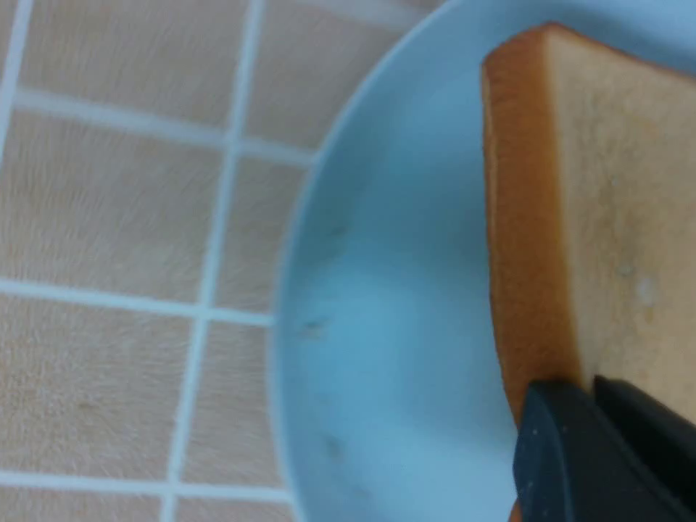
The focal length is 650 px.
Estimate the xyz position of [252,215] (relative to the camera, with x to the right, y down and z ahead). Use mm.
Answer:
(-23, -11, 157)

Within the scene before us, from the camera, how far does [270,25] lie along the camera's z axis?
0.528 ft

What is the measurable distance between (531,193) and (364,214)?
0.049 m

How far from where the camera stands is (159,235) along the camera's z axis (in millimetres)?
150

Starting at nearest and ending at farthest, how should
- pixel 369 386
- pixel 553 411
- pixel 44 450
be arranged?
pixel 553 411, pixel 44 450, pixel 369 386

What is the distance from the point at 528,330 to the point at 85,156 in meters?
0.102

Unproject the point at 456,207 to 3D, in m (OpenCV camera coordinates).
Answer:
(0.028, -0.014, 0.172)

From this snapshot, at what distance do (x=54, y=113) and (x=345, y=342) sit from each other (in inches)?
3.31

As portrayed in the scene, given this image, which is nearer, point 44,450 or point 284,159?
point 44,450

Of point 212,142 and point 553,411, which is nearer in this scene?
point 553,411

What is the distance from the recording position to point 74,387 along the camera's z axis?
0.467 ft

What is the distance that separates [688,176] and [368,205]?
0.277 feet

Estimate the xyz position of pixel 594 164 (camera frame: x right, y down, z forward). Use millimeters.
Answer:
(56, -22, 153)

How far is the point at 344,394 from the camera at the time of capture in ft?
0.506

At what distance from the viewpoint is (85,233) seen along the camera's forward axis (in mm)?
145

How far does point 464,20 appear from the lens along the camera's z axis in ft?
0.526

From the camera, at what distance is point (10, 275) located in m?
0.140

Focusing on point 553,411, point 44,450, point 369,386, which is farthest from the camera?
point 369,386

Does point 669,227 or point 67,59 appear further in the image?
point 669,227

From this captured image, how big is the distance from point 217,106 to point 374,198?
0.044m

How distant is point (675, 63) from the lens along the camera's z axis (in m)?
0.190

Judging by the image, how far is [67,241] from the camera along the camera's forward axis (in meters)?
0.144

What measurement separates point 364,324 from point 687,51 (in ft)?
0.394
